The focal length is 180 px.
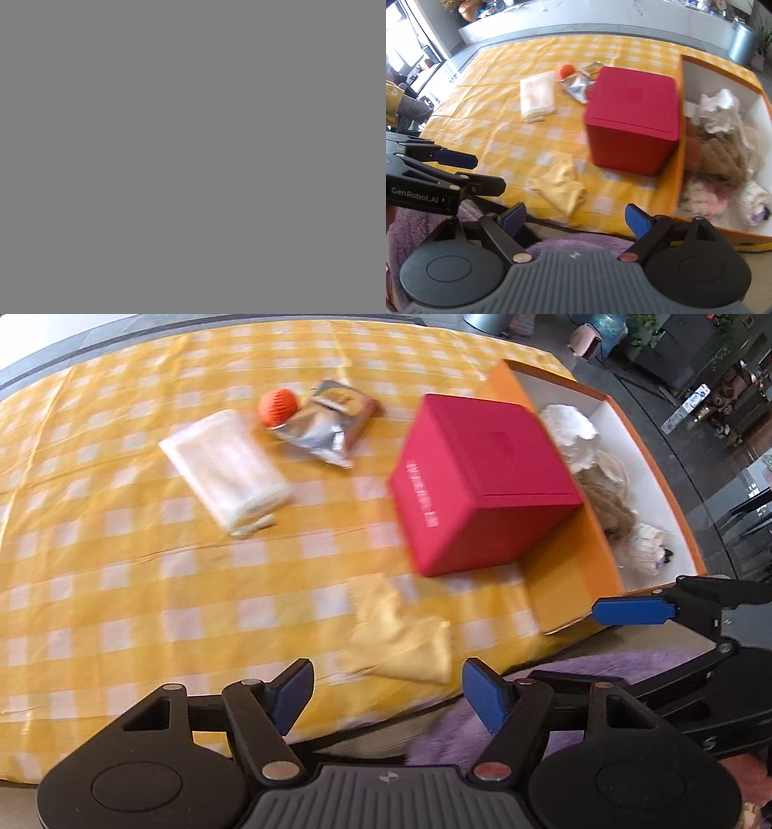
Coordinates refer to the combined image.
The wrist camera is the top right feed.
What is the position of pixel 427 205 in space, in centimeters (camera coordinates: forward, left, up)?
(7.8, 8.8, -2.5)

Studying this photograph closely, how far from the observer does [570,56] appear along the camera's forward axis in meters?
0.459

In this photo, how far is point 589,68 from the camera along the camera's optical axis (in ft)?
1.214

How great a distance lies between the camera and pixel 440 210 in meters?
0.085

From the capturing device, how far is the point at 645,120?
7.70 inches

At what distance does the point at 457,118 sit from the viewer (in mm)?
438

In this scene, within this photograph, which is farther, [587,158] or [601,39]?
[601,39]

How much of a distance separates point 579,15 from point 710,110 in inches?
67.34

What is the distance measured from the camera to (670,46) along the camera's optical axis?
0.438 metres

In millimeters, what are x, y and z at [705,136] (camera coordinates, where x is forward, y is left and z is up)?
(244, -217, 43)

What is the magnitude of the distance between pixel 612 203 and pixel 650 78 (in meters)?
0.200

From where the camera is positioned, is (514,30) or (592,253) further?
(514,30)

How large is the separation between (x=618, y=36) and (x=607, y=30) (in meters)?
1.088

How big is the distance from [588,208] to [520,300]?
0.251 meters

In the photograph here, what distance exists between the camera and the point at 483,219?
8.2 cm

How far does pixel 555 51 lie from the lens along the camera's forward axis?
48.9cm
